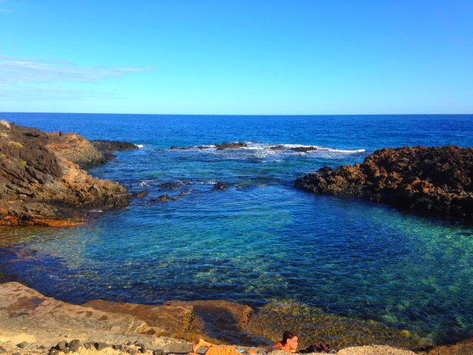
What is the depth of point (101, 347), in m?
8.285
